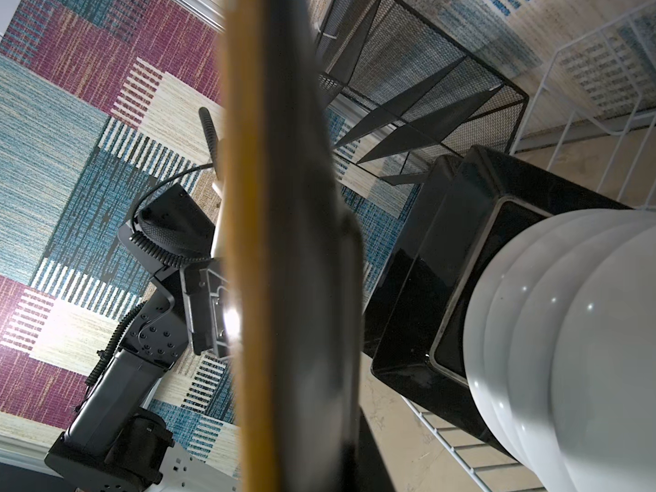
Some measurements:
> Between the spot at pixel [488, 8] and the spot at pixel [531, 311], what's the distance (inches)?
Approximately 15 in
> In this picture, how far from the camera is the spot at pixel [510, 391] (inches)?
Approximately 8 in
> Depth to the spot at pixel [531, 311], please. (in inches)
Approximately 8 in
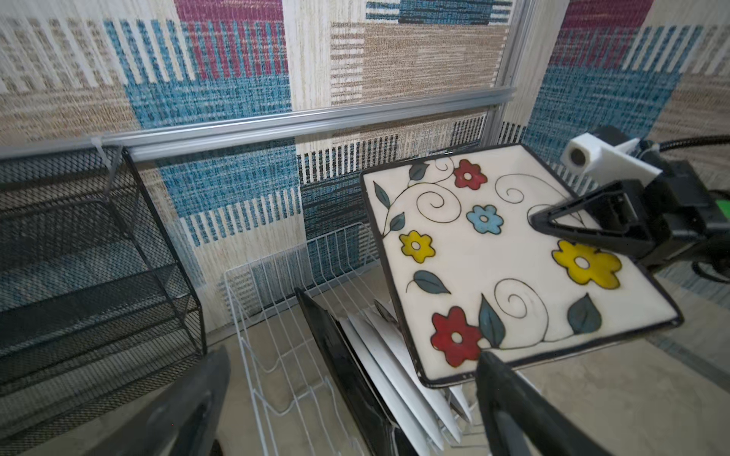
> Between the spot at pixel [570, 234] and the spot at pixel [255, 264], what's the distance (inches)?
Approximately 20 in
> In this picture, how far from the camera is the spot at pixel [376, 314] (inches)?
Approximately 14 in
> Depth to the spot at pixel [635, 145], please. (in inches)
Approximately 10 in
